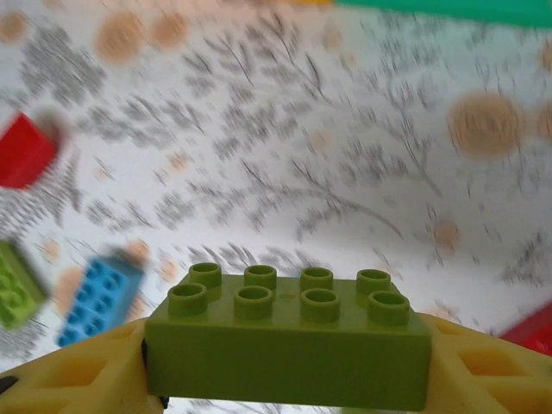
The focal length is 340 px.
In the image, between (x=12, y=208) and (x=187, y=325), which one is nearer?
(x=187, y=325)

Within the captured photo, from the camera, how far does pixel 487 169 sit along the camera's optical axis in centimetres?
19.0

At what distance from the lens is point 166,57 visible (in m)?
0.243

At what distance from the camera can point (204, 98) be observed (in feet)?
0.766

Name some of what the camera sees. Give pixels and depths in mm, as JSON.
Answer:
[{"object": "lime green lego", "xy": [289, 366], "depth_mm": 73}]

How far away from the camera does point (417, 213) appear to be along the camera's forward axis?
0.646 feet

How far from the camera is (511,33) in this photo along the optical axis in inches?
7.60

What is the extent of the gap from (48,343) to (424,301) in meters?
0.264

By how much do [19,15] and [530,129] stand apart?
38.6 centimetres

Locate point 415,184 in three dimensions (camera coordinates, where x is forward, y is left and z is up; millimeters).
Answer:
(198, -81, 13)

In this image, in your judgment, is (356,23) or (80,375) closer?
(80,375)

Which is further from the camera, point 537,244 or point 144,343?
point 537,244

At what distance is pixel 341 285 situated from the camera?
0.334 ft

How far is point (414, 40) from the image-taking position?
0.205 metres

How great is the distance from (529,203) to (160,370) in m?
0.201

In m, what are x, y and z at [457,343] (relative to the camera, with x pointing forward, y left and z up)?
(0.073, -0.039, -0.030)

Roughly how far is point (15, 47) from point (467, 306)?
15.15 inches

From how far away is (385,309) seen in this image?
75 mm
